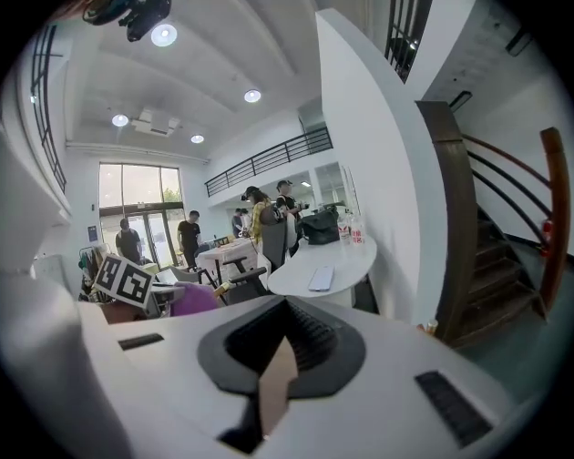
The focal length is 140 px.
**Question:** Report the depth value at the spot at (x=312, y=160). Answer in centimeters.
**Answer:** 401.6 centimeters.

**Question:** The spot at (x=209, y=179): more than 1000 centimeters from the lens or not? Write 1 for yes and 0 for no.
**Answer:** 0

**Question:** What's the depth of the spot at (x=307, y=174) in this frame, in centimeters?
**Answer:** 436.6 centimeters.

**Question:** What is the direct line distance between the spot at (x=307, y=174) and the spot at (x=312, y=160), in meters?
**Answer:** 0.488 meters.

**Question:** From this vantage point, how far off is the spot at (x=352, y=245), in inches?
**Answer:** 30.2 inches.

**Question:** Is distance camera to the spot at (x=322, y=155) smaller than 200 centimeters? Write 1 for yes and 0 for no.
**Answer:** 0

